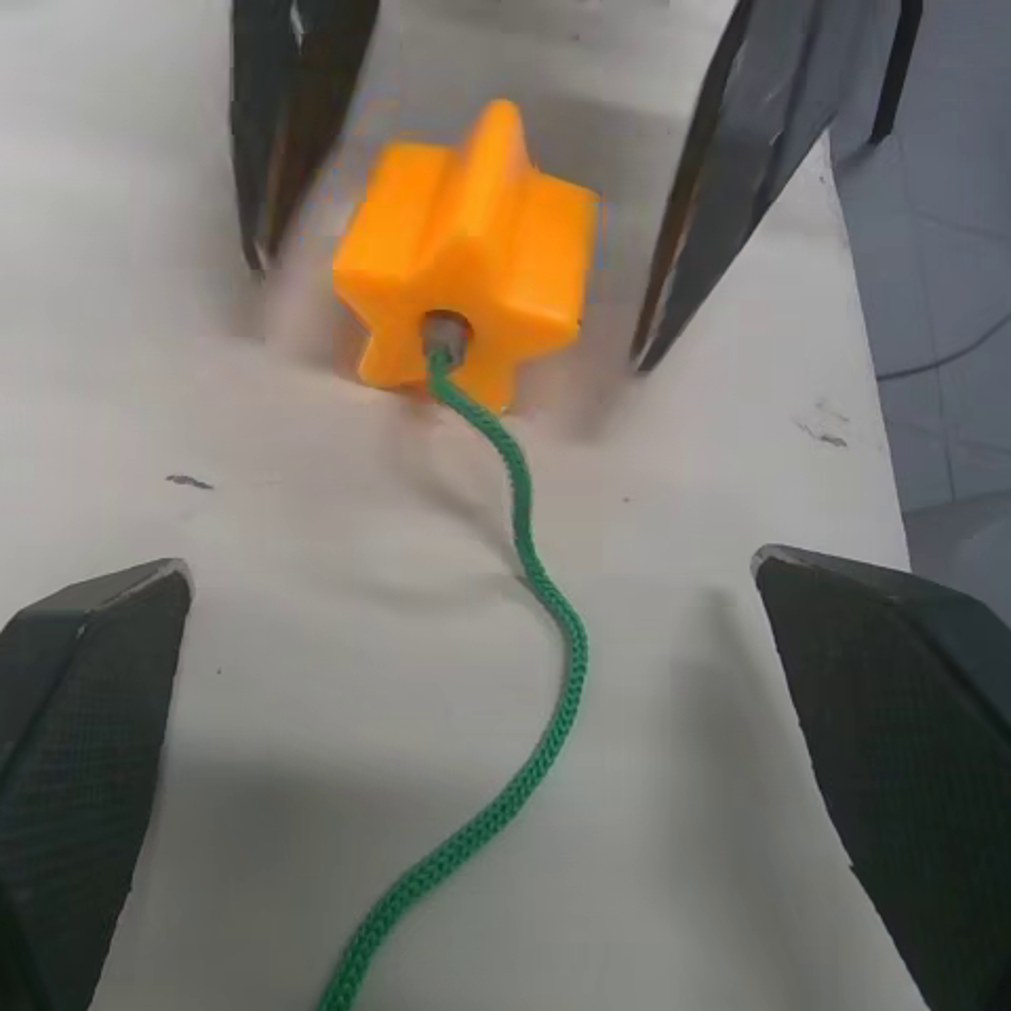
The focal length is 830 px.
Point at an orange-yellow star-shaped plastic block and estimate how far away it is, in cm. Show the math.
Pixel: (468, 232)
Opposite edges: (350, 225), (585, 272)
Apparent size = sqrt((585 - 350)^2 + (272 - 225)^2) = 240 px
Actual size: about 3.1 cm
Depth = focal length * actual size / apparent size = 830 * 3.1 / 240 = 10.7 cm
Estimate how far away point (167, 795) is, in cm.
9.1
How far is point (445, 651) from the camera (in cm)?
10.3
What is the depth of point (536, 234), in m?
0.109
